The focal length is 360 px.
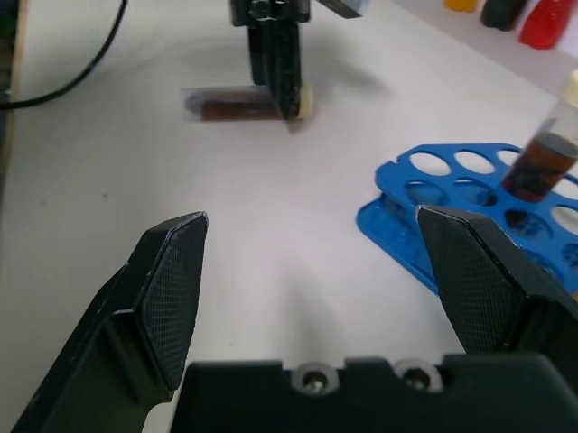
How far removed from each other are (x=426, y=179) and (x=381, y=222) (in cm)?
4.1

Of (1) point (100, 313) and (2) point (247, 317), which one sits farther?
(2) point (247, 317)

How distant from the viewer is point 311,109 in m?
0.325

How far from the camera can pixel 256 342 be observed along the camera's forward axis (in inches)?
7.32

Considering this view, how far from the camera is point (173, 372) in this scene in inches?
2.81

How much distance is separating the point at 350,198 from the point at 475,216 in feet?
0.623

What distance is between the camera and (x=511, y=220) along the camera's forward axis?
8.73 inches

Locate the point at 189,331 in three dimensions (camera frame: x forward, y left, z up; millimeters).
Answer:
(82, 22, -27)

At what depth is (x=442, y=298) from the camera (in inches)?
3.57

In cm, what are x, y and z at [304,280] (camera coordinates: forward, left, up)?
(21.6, -1.2, -3.9)

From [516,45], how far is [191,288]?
0.720m

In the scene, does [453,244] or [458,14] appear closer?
[453,244]

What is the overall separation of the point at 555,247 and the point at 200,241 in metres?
0.207

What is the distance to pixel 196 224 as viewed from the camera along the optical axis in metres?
0.094

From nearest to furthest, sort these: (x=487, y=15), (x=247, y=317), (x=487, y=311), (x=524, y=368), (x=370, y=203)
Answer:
(x=524, y=368) < (x=487, y=311) < (x=247, y=317) < (x=370, y=203) < (x=487, y=15)

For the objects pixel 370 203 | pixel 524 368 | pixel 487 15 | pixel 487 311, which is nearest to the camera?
pixel 524 368

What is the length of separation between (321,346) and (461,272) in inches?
4.91

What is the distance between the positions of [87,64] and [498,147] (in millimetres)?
374

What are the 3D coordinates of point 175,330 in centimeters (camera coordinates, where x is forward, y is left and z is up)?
(7.4, 2.3, -2.4)

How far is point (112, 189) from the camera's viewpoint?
0.802 ft

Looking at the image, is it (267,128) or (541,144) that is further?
(267,128)

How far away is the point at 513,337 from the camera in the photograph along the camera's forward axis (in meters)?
0.064

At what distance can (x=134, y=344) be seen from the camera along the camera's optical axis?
63 millimetres
